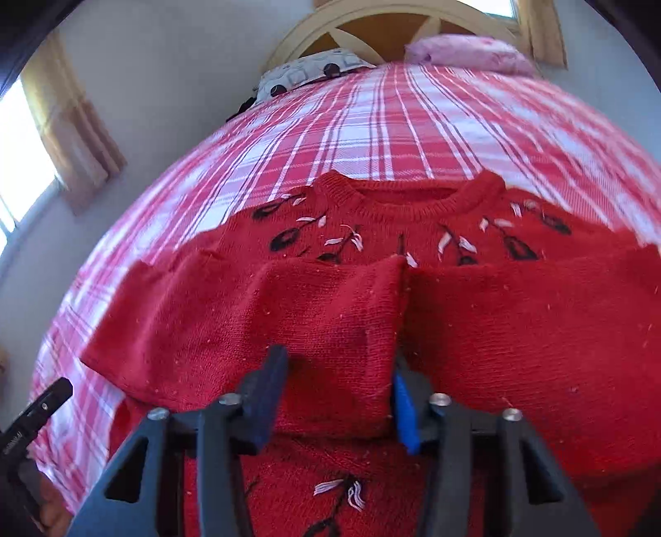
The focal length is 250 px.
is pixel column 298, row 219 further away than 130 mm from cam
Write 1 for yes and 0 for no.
1
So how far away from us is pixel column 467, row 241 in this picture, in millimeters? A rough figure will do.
It's roughly 141 mm from the lens.
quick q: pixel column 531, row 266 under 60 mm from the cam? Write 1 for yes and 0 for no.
0
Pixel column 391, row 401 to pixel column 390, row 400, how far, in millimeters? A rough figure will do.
roughly 1 mm
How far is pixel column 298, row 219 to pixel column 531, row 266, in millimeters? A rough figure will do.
Best guess: 176 mm.
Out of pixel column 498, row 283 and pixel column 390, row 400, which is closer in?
Pixel column 390, row 400, it seems.
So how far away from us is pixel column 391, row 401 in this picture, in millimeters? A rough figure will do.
Its depth is about 92 mm.
